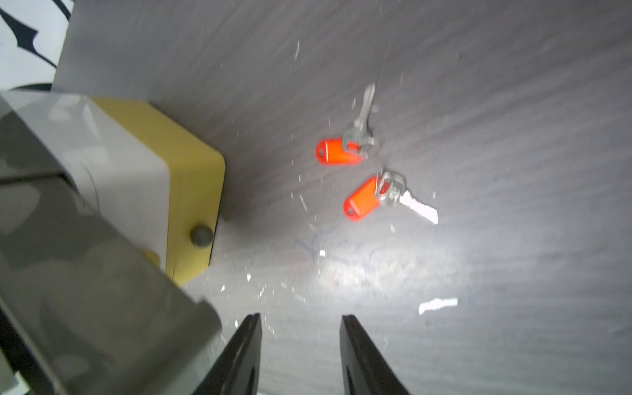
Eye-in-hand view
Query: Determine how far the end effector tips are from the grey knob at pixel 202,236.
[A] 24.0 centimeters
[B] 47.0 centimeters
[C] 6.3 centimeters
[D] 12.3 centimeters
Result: [A]
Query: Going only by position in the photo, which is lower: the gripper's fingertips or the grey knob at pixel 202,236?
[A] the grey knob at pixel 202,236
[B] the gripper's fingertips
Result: [B]
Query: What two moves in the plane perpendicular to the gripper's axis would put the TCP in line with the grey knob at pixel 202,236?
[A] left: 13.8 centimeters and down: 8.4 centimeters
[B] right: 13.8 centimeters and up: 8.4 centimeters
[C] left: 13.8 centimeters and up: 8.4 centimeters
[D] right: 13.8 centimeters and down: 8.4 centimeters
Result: [A]
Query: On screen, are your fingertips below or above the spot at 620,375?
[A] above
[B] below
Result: [A]
